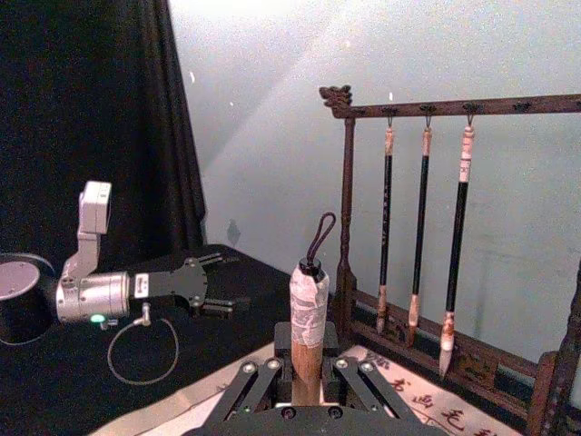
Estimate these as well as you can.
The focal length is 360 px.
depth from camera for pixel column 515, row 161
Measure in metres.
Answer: 0.415 metres
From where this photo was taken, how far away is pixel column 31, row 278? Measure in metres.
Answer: 0.404 metres
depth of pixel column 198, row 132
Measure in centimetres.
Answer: 99.7 centimetres
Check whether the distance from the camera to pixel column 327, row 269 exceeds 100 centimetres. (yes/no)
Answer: No
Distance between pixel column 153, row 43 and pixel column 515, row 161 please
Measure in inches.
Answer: 35.9 inches
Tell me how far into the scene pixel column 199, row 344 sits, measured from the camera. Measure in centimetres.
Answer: 56.9 centimetres
